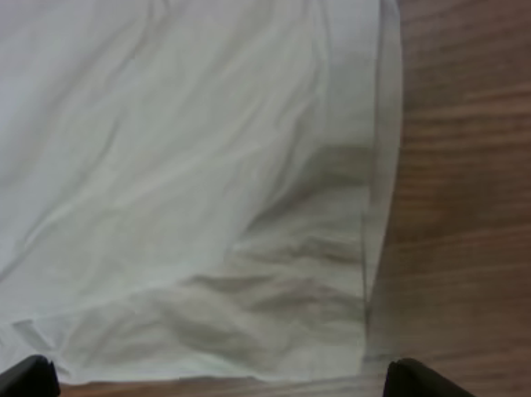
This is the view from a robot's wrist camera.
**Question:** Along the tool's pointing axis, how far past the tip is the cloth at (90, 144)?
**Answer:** The cloth at (90, 144) is 23.2 centimeters ahead.

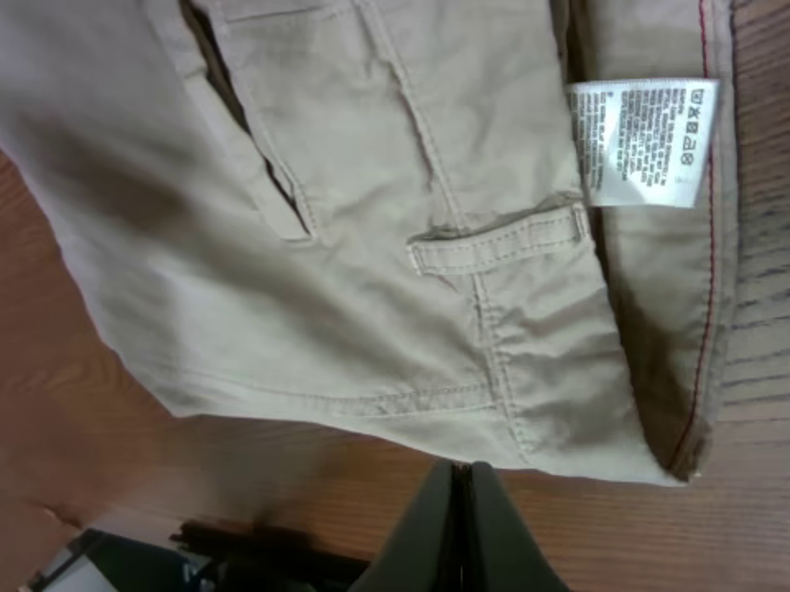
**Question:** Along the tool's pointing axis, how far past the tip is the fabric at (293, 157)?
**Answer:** The fabric at (293, 157) is 10.1 centimeters ahead.

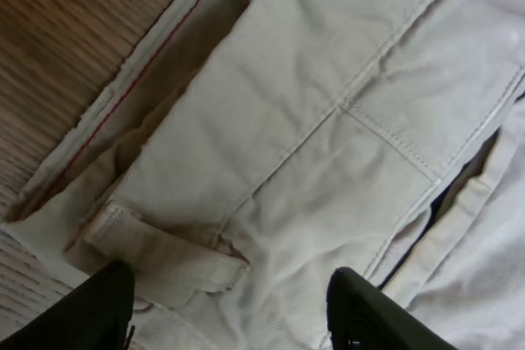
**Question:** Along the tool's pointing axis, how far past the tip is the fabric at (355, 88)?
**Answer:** The fabric at (355, 88) is 3.1 centimeters ahead.

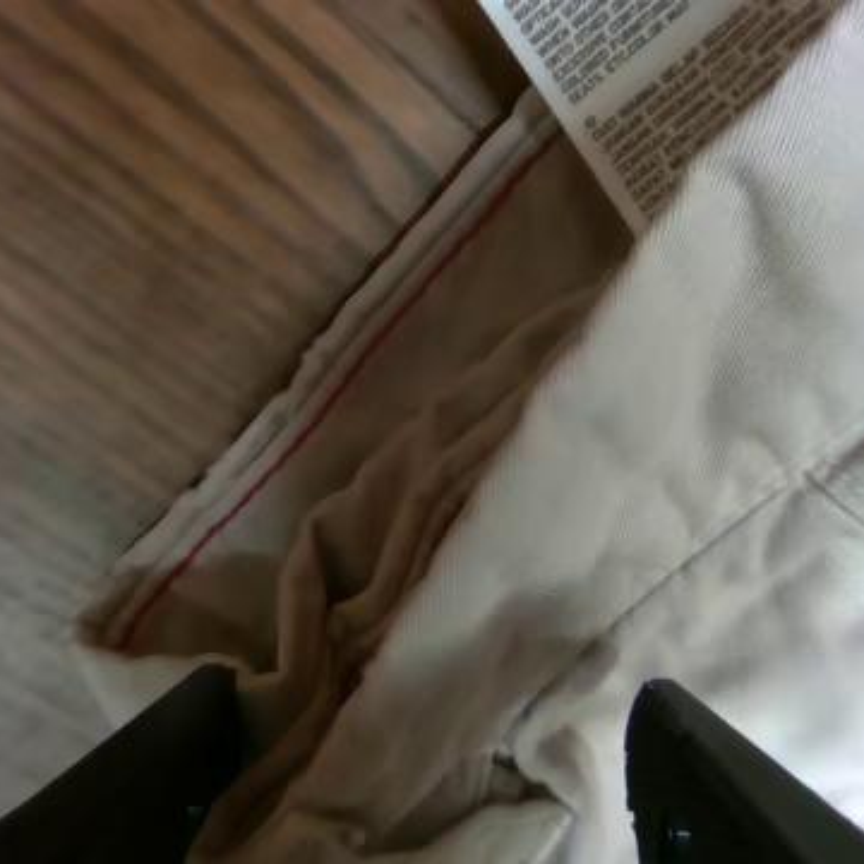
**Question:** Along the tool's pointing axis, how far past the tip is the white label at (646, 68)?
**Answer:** The white label at (646, 68) is 4.7 centimeters ahead.

